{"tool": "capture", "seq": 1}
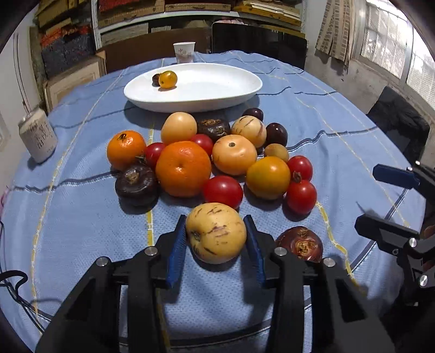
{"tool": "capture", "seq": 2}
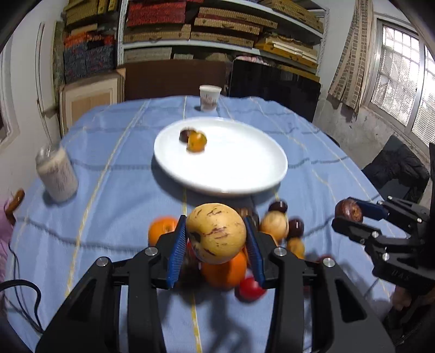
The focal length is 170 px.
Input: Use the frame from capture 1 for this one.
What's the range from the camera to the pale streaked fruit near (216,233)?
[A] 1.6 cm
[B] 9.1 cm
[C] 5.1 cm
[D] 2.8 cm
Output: B
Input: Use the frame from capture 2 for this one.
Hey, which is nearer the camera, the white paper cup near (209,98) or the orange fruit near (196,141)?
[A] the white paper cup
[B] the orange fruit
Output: B
